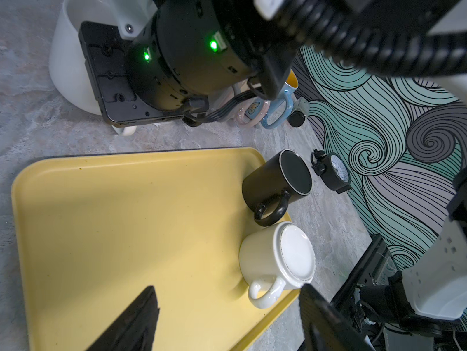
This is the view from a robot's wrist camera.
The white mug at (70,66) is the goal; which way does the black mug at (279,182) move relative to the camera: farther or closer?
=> Closer
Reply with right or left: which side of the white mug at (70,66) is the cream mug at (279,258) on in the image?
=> Right
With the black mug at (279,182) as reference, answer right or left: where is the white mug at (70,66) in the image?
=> Left
